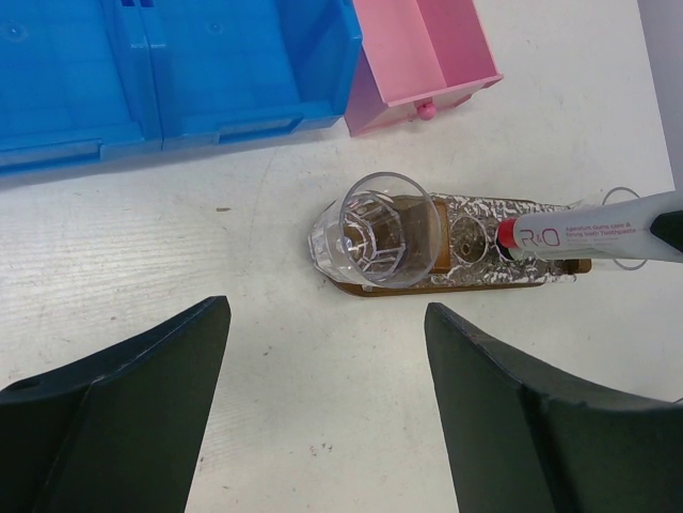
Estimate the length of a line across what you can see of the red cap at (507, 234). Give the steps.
Real size: about 2.4 cm
Edges: (506, 220), (508, 248)
Size in the image = sqrt((508 - 506)^2 + (248 - 220)^2) = 28 px
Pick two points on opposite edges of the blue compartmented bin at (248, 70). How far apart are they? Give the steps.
Real size: about 14.8 cm
Edges: (155, 75), (358, 52)
Size in the image = sqrt((358 - 155)^2 + (75 - 52)^2) = 204 px
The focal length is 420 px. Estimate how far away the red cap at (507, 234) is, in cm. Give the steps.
Depth = focal length * real size / size in the image = 420 * 2.4 / 28 = 36.0 cm
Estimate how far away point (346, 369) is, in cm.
39.9
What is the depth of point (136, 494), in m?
0.087
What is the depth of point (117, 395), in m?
0.078
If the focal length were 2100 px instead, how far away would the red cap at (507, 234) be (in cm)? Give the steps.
Depth = focal length * real size / size in the image = 2100 * 2.4 / 28 = 180.0 cm
